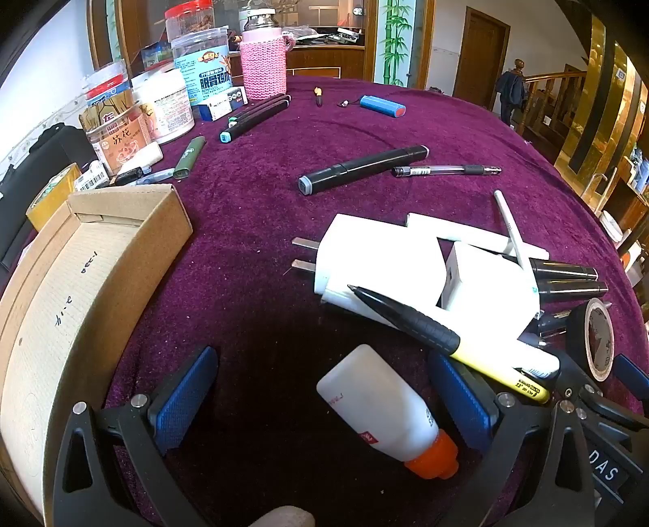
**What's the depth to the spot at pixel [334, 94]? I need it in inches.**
14.9 inches.

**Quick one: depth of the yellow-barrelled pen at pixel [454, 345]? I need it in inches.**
3.3 inches.

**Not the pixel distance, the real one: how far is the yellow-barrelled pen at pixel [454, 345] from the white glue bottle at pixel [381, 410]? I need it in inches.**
1.5 inches.

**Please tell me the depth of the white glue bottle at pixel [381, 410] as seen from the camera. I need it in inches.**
3.1 inches.

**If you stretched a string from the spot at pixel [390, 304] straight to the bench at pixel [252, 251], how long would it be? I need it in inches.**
3.7 inches.

